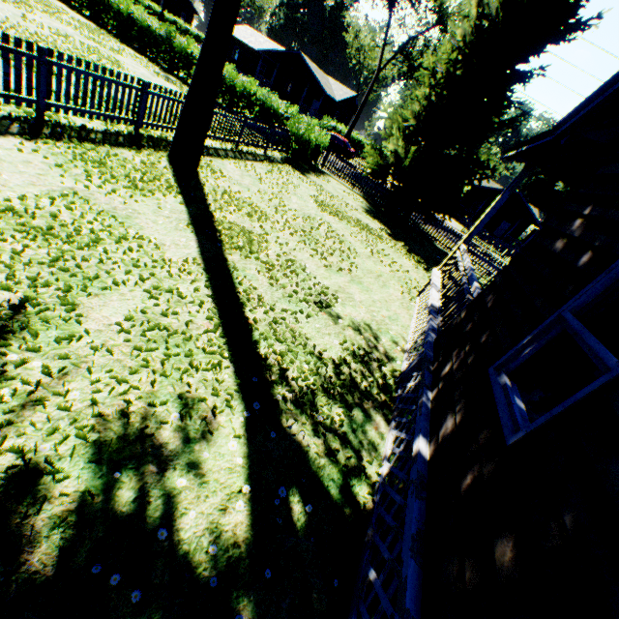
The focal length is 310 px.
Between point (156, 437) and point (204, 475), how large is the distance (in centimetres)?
60

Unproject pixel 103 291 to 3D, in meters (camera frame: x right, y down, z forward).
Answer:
(-2.69, -0.23, 4.04)

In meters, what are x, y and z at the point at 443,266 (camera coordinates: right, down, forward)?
(4.04, -1.30, 9.34)

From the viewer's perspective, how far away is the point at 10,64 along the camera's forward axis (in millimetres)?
5891

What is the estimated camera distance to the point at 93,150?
269 inches

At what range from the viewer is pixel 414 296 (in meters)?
9.81

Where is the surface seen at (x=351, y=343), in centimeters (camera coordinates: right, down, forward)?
(81, 66, 597)

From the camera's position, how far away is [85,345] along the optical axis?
3365mm

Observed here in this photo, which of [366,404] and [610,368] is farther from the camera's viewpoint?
[366,404]

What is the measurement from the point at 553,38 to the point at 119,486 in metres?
21.9

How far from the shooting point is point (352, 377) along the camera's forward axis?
5207 mm

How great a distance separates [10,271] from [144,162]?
509 centimetres

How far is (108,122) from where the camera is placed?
8586mm

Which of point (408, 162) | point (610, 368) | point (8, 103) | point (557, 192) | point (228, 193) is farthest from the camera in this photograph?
point (557, 192)

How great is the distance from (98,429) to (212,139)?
1183cm

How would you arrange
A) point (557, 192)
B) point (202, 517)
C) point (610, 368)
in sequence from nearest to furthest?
point (610, 368)
point (202, 517)
point (557, 192)

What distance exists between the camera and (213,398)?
363cm

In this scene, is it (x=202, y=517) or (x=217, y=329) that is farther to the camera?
(x=217, y=329)

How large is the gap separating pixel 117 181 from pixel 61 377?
4828mm

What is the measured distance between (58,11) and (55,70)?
45.5 feet

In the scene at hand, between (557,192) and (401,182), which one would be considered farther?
(557,192)

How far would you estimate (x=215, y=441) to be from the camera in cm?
326

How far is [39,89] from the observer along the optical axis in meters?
6.43
